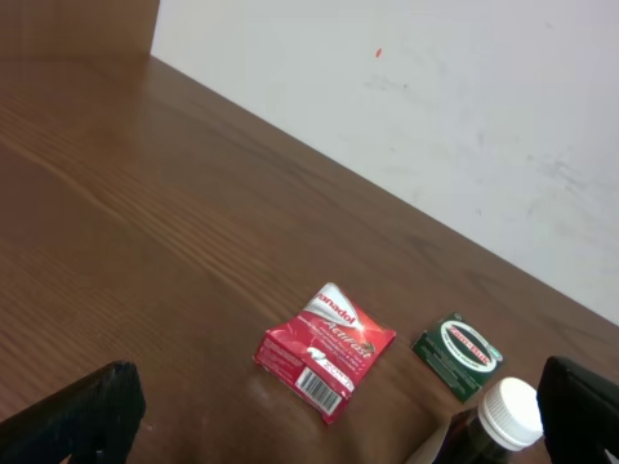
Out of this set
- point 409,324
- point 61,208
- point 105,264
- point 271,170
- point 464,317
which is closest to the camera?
point 105,264

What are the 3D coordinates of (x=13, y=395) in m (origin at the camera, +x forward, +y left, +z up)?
(0.231, 0.158, -0.088)

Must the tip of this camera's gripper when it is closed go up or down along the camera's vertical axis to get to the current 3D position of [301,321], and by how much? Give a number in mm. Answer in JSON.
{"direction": "down", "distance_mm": 30}

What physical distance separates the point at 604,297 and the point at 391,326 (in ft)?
1.234

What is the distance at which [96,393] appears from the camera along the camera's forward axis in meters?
0.081

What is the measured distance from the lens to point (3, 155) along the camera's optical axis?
0.381 metres

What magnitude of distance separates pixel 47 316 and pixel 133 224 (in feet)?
0.379

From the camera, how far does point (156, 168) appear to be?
0.455 m

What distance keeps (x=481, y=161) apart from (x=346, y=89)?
0.216 meters

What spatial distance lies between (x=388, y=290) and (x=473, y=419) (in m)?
0.225

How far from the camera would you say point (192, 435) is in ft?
0.808

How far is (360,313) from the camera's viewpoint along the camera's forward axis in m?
0.328

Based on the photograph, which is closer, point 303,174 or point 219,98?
point 303,174

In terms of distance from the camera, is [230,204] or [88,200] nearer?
[88,200]

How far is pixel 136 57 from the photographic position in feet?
2.249

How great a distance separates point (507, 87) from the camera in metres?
0.515

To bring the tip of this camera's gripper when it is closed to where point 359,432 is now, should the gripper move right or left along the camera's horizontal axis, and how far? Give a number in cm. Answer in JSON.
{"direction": "right", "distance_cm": 3.1}

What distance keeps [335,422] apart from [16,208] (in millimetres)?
294

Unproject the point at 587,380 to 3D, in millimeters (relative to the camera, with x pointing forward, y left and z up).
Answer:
(77, -53, -28)

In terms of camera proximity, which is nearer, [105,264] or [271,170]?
[105,264]

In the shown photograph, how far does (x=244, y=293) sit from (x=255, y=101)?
1.339 ft

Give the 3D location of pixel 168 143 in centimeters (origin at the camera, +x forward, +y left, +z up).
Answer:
(50.3, 16.6, 10.4)

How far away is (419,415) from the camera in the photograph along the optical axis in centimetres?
31.7

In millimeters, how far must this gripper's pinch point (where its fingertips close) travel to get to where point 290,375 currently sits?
203

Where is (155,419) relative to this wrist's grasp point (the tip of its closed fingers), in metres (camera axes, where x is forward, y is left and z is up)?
(0.151, 0.093, -0.075)

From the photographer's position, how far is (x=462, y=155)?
56.9 cm

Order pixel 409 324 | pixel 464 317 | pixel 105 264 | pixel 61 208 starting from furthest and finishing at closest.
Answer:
pixel 464 317
pixel 409 324
pixel 61 208
pixel 105 264
